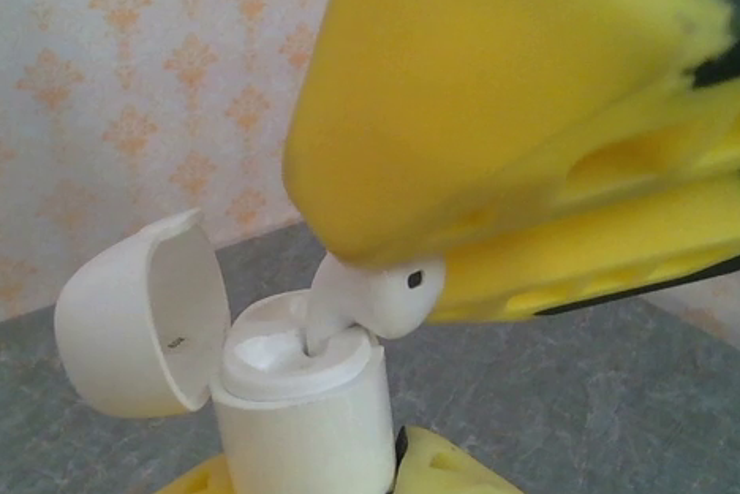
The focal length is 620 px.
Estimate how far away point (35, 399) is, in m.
0.53
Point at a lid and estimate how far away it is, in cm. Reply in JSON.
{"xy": [143, 312], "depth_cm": 6.3}
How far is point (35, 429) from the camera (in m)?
0.50
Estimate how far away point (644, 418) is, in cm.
56.5
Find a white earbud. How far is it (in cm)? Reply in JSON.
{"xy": [392, 301], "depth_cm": 7.4}
